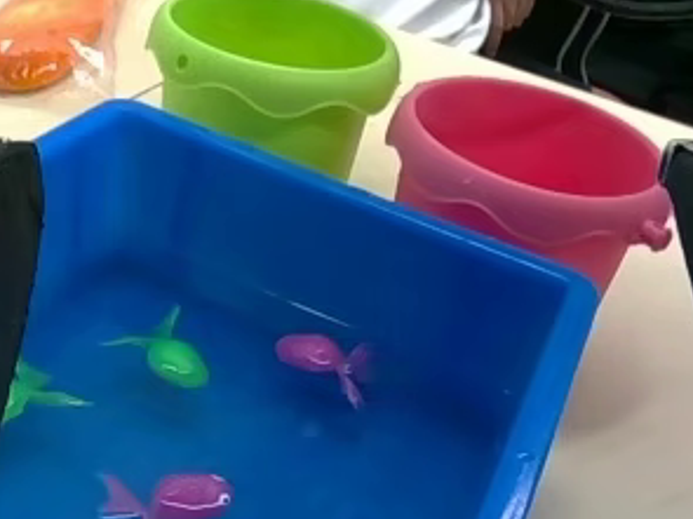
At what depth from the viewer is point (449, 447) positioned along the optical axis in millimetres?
330

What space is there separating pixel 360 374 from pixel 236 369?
0.05 m

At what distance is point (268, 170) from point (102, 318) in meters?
0.09

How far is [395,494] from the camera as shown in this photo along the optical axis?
30.7 centimetres

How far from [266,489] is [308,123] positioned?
15.6cm

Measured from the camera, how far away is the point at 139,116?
0.34 m

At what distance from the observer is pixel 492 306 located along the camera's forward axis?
12.59 inches

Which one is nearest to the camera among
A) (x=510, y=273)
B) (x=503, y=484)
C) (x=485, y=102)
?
(x=503, y=484)

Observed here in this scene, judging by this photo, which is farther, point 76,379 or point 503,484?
point 76,379

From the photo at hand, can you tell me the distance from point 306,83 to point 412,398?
0.433ft

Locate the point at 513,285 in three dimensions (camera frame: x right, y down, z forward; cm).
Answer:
(5.5, 0.8, 31.4)

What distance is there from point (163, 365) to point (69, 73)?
0.25 m

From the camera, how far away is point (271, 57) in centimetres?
46.3

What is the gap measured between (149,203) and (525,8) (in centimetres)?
78.2

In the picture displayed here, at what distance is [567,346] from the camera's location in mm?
279

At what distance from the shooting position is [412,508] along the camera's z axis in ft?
1.00

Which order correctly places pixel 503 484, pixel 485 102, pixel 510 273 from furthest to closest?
1. pixel 485 102
2. pixel 510 273
3. pixel 503 484

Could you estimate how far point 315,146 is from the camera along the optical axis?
1.287 ft

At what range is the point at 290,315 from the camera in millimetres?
351

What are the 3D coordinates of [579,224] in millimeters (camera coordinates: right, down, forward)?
(82, -13, 337)

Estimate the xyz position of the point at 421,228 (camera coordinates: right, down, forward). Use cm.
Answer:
(2.5, -1.1, 31.9)

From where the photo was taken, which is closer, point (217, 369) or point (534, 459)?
point (534, 459)

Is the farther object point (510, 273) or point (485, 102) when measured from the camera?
point (485, 102)
